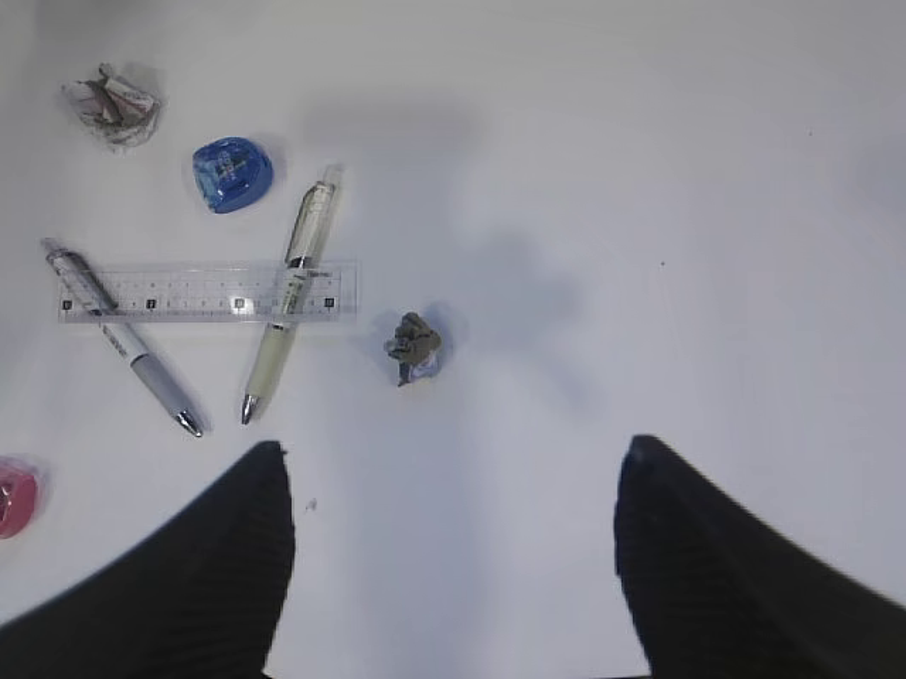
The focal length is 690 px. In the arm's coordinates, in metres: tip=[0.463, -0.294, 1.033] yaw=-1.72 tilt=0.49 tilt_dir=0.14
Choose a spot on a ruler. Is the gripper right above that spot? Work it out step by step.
Ruler: pixel (152, 293)
Where the gripper would land: (511, 381)
Error right in the picture ≈ -0.201 m
Error up in the picture ≈ 0.050 m
Picture right, in the arm's axes = (cos(yaw), sin(yaw)) = (cos(-1.72), sin(-1.72)) = (-0.149, -0.989)
Picture up, in the arm's axes = (-sin(yaw), cos(yaw)) = (0.989, -0.149)
Move = error right · picture right + error up · picture up = -0.201 · (-0.149, -0.989) + 0.050 · (0.989, -0.149) = (0.079, 0.191) m
New position = tip + move = (0.463, -0.294) + (0.079, 0.191) = (0.542, -0.103) m
Length of the move = √(0.079² + 0.191²) = 0.207 m
Lined up (within 0.02 m)? 0.207 ≥ 0.02, so no
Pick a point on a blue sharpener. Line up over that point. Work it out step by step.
Blue sharpener: pixel (234, 173)
Where the gripper would land: (511, 381)
Error right in the picture ≈ -0.151 m
Error up in the picture ≈ 0.115 m
Picture right, in the arm's axes = (cos(yaw), sin(yaw)) = (cos(-1.72), sin(-1.72)) = (-0.149, -0.989)
Picture up, in the arm's axes = (-sin(yaw), cos(yaw)) = (0.989, -0.149)
Move = error right · picture right + error up · picture up = -0.151 · (-0.149, -0.989) + 0.115 · (0.989, -0.149) = (0.136, 0.132) m
New position = tip + move = (0.463, -0.294) + (0.136, 0.132) = (0.599, -0.162) m
Length of the move = √(0.136² + 0.132²) = 0.190 m
Lined up to begin with (within 0.02 m)? 0.190 ≥ 0.02, so no
